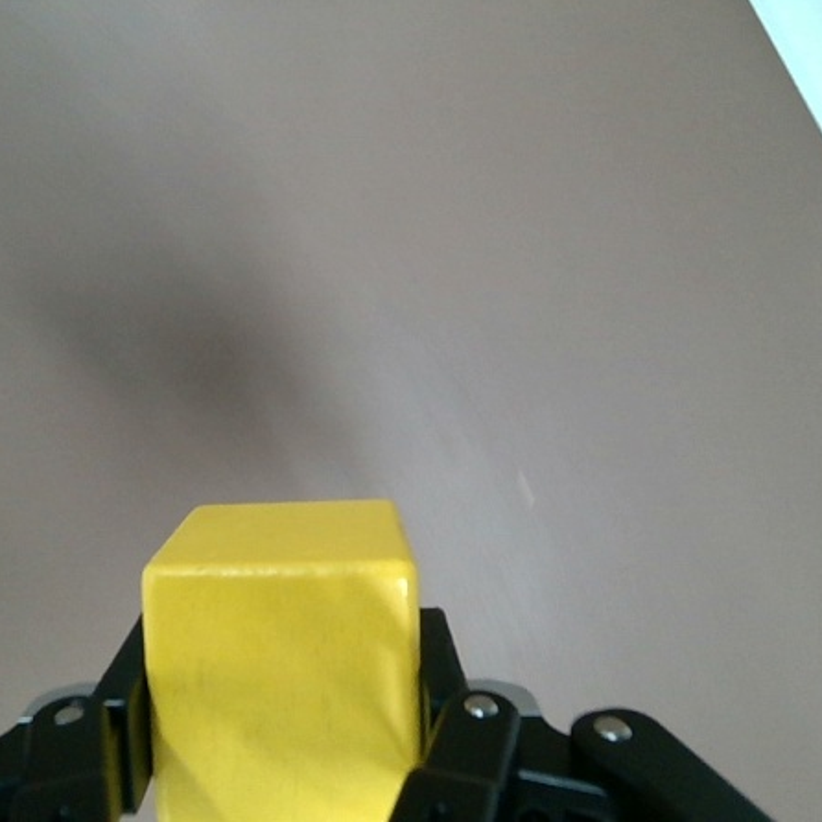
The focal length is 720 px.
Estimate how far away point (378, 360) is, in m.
0.33
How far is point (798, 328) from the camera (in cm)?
33.4
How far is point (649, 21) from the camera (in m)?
0.33
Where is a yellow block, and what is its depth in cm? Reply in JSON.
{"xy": [281, 609], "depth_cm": 12.9}
